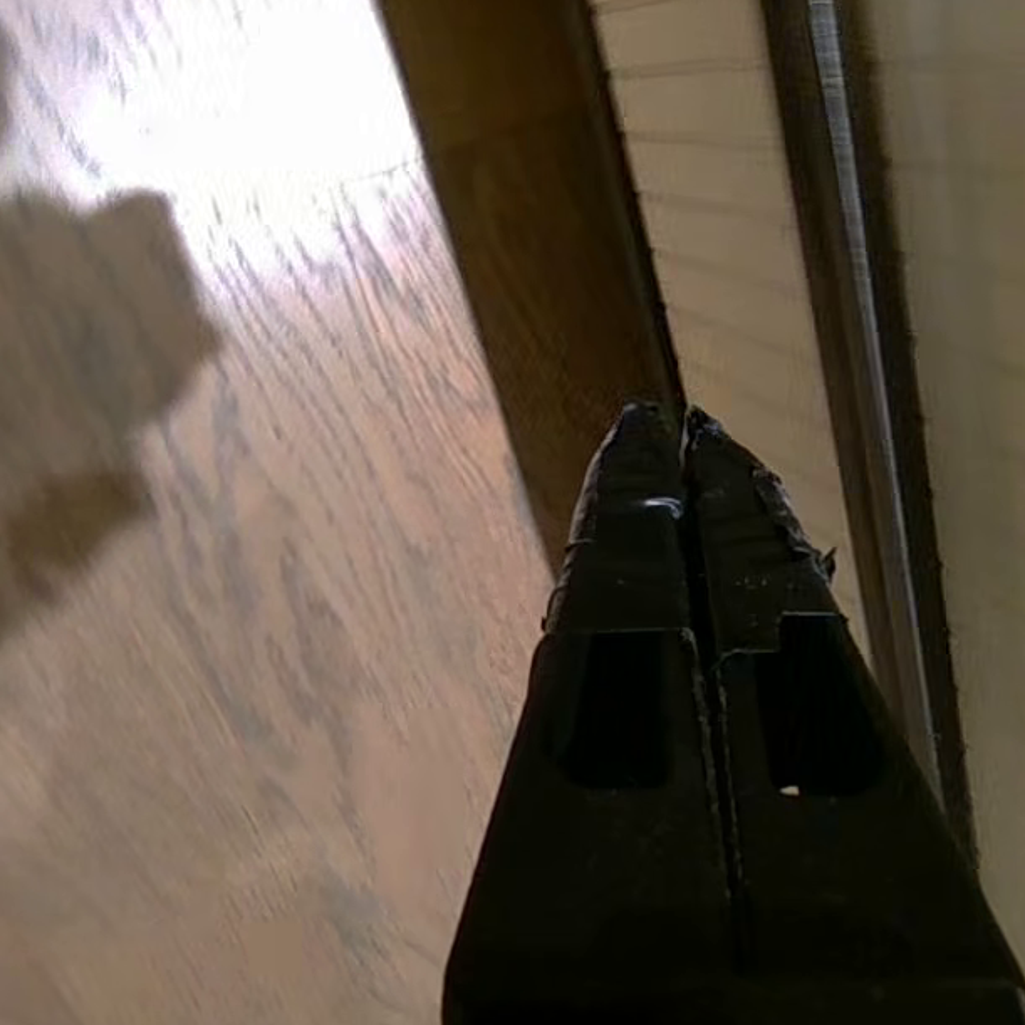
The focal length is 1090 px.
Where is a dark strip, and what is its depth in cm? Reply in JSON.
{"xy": [827, 118], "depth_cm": 24.0}
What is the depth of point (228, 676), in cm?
52.8
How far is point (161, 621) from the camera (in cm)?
50.6
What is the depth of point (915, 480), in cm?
26.9
